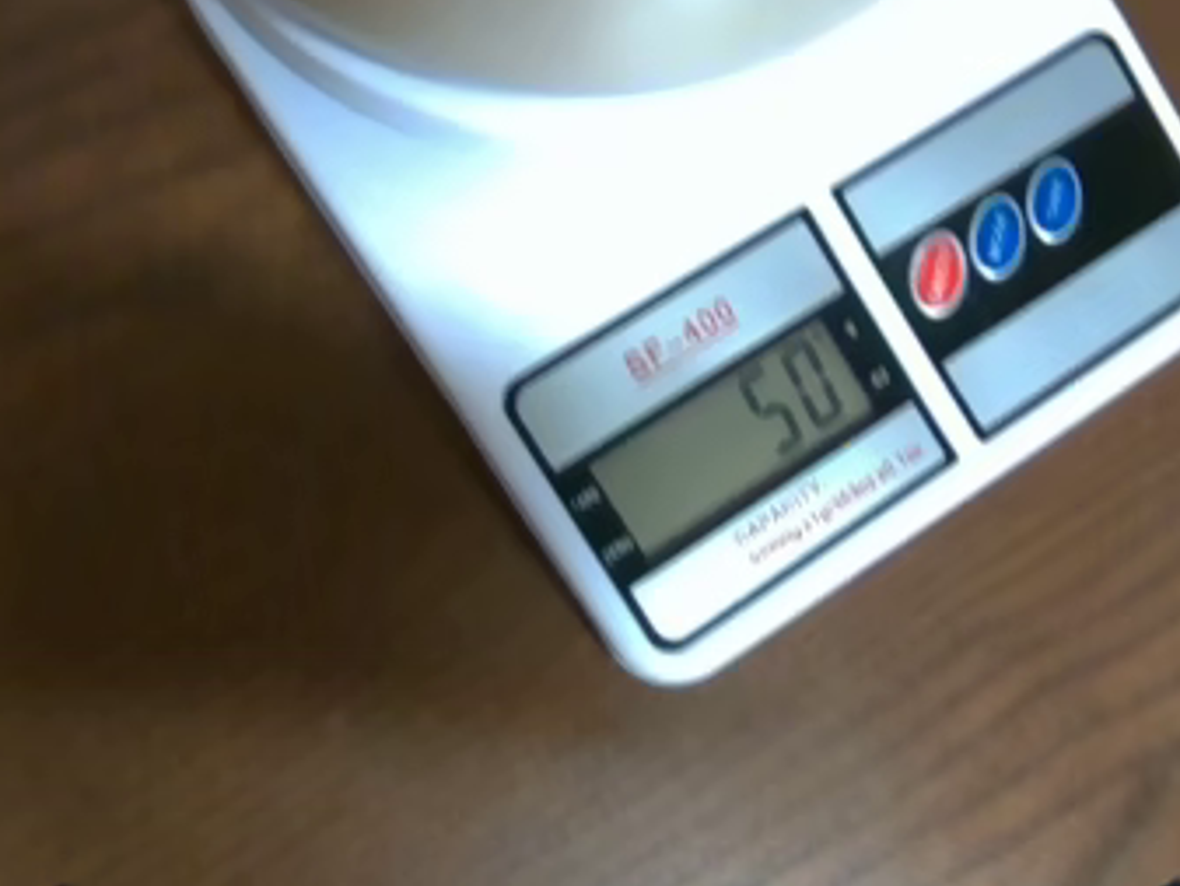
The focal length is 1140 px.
To reach the horizontal middle of the picture, the scale near (x=779, y=288) must slide left.
To bring the display near (x=772, y=414) to the horizontal middle of the image, push it to the left.
